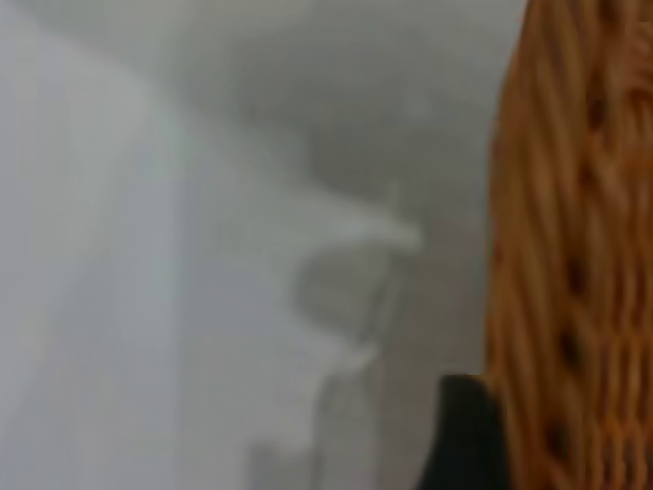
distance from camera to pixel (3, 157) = 11.4 inches
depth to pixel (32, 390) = 10.9 inches
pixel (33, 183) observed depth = 11.3 inches
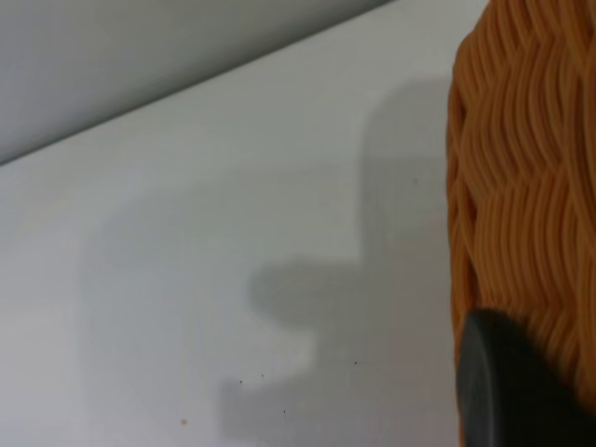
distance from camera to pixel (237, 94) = 13.9 inches
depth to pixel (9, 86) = 13.6 inches
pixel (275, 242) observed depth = 12.7 inches
